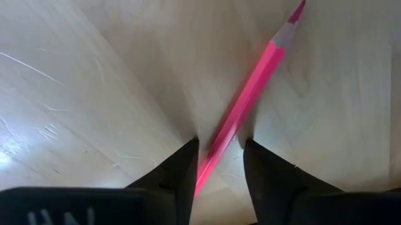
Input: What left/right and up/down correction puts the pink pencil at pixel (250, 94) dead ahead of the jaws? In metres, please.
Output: right: 0.011 / up: 0.033
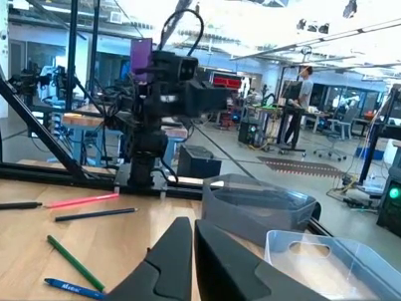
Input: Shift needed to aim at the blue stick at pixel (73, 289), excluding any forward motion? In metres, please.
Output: left: 0.123 / down: 0.206
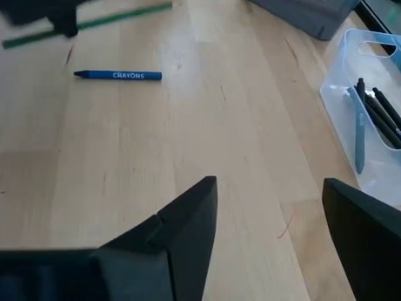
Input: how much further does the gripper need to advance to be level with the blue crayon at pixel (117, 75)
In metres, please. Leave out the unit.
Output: 0.215
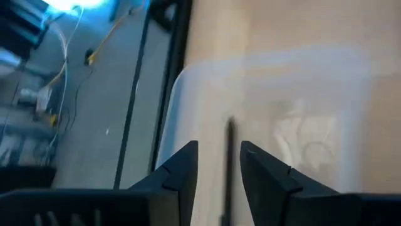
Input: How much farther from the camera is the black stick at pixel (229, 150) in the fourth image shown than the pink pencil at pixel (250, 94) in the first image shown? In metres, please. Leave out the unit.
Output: 0.141
